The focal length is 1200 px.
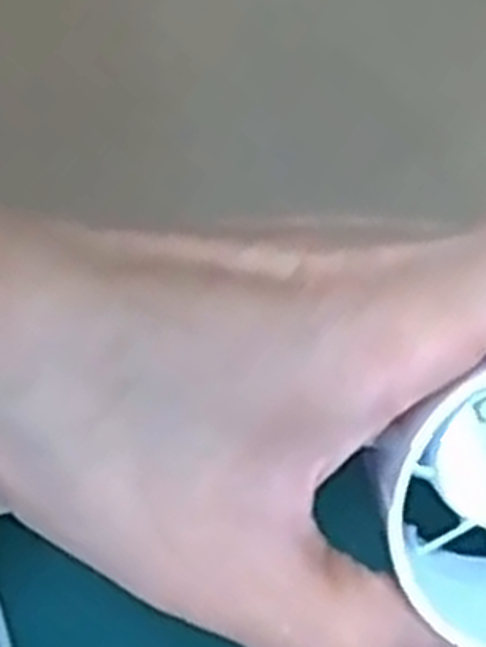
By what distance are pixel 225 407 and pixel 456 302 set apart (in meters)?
0.04

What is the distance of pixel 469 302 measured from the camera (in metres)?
0.17

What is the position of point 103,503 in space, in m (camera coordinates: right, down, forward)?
(-0.020, 0.026, 0.179)

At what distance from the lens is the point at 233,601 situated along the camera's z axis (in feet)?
0.59

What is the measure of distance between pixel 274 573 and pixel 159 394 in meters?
0.03

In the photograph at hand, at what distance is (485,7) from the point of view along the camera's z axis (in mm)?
270

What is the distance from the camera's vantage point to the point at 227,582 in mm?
180

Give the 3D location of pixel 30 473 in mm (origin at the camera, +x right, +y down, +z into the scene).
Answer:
(-30, 22, 181)

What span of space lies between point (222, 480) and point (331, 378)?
2.3 cm

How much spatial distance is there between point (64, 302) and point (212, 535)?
4.1 centimetres

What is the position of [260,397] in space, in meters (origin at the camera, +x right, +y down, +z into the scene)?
(0.003, 0.010, 0.172)

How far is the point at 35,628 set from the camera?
0.962ft

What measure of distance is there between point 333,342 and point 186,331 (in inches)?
0.89

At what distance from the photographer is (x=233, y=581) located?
180mm

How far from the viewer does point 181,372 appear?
17.6cm

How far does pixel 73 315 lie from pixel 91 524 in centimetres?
3.1

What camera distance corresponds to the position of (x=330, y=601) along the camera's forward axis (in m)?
0.18

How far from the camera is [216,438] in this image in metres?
0.18
